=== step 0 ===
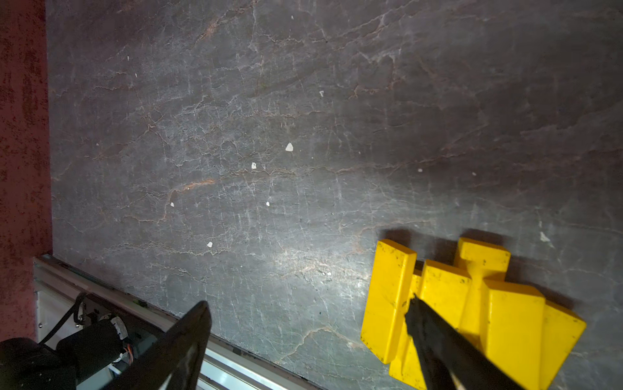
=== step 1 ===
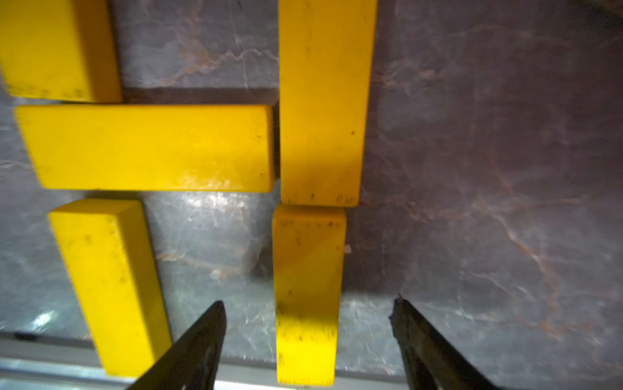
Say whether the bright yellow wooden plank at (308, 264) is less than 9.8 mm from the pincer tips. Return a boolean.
false
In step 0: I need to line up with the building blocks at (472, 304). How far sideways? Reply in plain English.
About 125 mm to the right, I think.
